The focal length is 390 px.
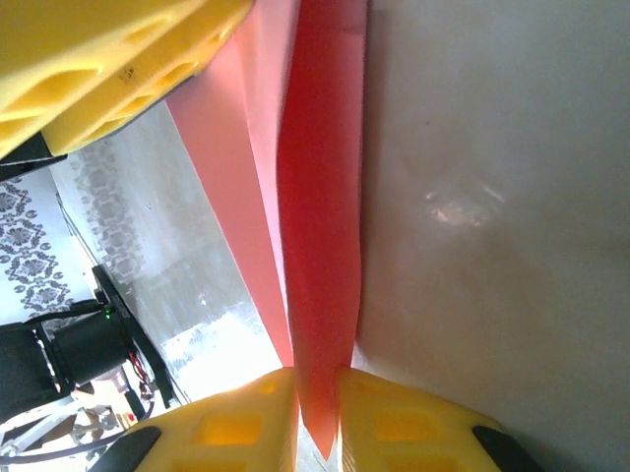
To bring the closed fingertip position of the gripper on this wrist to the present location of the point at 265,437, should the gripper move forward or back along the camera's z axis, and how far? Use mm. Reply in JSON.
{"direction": "back", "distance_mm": 32}

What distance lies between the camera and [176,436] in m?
0.061

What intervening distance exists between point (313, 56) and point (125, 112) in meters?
0.055

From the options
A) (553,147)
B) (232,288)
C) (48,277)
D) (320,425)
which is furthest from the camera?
(48,277)

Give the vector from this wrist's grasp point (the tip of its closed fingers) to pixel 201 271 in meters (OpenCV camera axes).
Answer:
(-0.048, -0.022, 0.069)

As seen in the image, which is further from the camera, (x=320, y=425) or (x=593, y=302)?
(x=320, y=425)

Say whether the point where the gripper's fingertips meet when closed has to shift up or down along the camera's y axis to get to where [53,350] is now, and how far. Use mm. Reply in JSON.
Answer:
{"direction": "down", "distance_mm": 70}

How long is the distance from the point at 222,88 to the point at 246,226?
38 mm

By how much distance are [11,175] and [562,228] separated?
0.126 m

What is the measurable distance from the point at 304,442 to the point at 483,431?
9.1 cm

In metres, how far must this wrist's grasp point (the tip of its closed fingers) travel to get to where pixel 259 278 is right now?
0.038

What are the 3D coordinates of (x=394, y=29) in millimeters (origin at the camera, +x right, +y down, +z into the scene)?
(11, -30, 54)

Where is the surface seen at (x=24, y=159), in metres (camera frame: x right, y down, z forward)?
(-0.066, -0.018, 0.087)

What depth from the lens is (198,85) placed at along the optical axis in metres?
0.104

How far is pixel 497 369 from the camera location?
2.40 inches

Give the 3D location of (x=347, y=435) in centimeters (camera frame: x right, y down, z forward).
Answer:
(0.5, 3.2, 6.3)

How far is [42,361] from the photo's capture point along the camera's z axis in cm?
35.5

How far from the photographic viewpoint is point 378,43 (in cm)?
5.7

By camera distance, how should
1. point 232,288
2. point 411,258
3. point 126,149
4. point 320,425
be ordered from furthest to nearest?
point 126,149 → point 232,288 → point 320,425 → point 411,258

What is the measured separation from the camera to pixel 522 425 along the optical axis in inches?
2.40

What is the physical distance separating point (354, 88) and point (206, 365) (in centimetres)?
19.5

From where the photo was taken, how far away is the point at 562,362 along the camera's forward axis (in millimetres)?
52

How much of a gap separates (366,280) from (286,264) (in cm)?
1.6

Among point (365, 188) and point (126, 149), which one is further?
point (126, 149)

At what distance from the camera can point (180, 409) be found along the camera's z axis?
7.0cm

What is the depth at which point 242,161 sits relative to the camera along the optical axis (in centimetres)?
10.0
